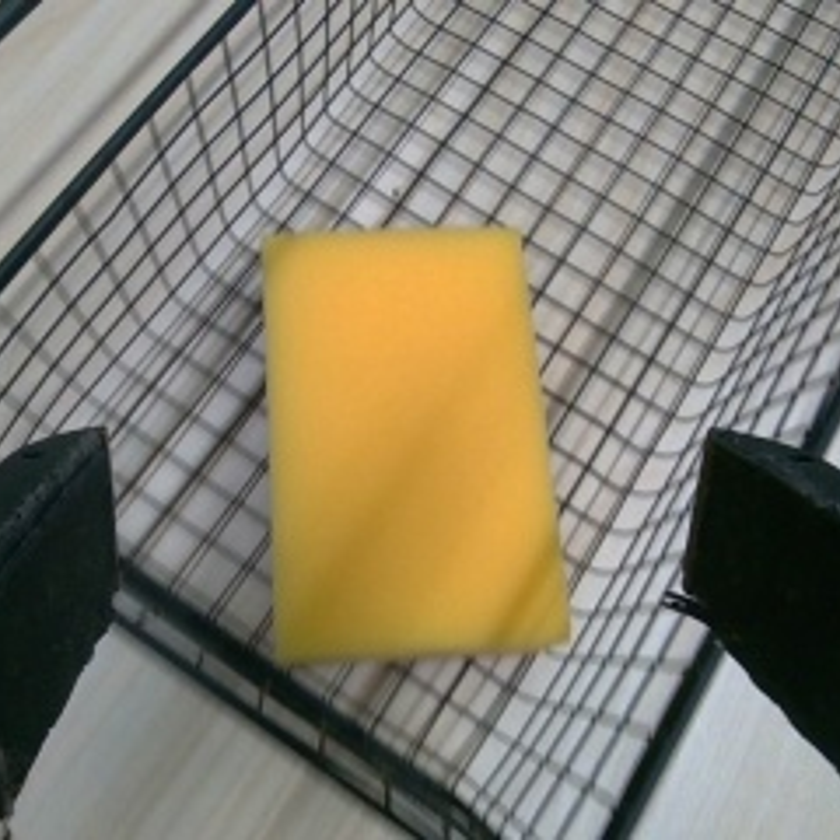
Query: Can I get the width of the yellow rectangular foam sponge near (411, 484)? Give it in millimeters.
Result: about 66 mm
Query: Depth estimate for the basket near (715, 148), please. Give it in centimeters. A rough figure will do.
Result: about 25 cm
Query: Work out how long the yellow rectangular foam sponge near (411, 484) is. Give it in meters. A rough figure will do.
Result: about 0.10 m
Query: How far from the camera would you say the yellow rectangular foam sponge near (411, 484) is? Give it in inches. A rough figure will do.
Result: about 7 in
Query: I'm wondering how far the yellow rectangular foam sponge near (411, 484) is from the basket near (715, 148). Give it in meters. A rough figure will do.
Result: about 0.17 m
